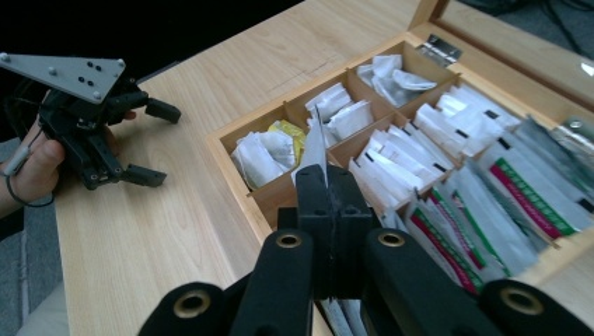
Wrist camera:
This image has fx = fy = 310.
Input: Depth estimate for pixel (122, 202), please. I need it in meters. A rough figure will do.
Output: about 0.34 m
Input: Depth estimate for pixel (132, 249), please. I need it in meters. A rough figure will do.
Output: about 0.31 m
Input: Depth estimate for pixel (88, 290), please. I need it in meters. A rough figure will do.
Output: about 0.29 m
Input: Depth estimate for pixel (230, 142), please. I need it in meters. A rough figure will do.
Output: about 0.28 m
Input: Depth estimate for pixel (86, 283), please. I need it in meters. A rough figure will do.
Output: about 0.29 m
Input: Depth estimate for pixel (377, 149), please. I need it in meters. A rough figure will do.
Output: about 0.25 m
